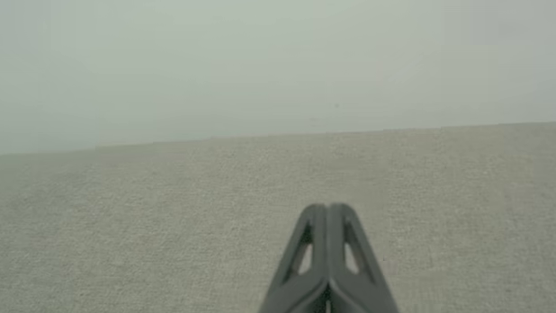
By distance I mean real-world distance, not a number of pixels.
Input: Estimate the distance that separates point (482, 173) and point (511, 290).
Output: Approximately 14.9 cm
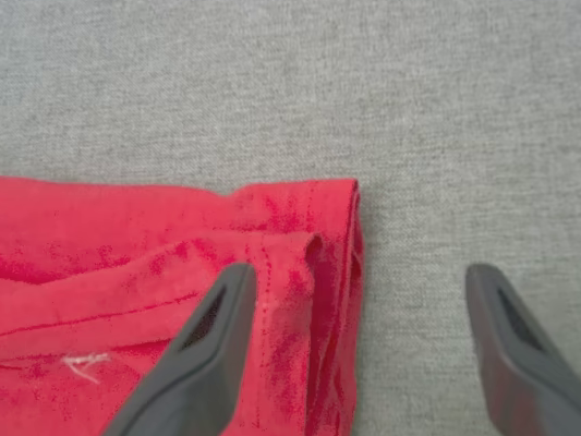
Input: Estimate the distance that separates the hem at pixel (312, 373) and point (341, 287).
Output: Approximately 2.5 cm
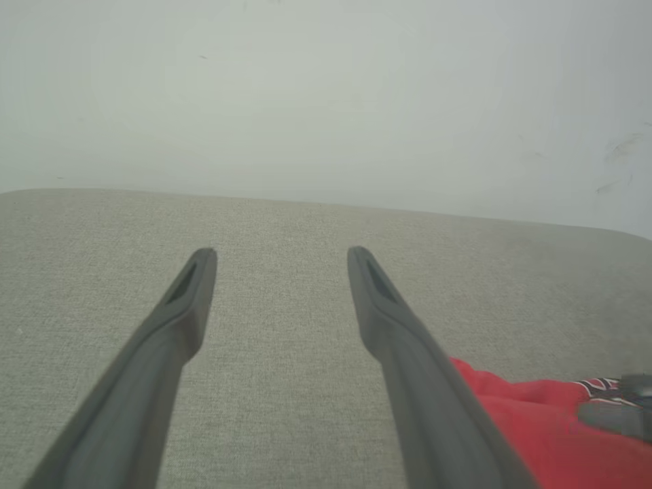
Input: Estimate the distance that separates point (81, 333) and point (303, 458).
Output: Approximately 18.3 cm
